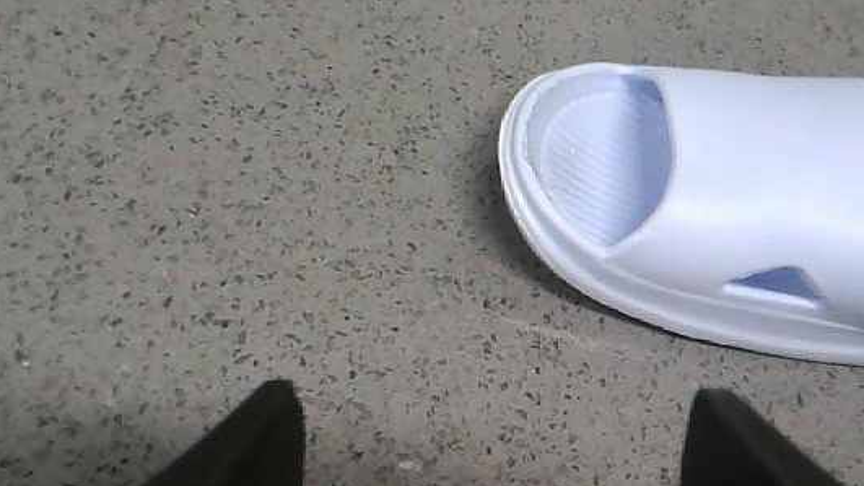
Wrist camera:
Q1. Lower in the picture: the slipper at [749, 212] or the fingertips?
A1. the fingertips

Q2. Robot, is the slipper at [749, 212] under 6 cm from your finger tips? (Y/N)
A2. N

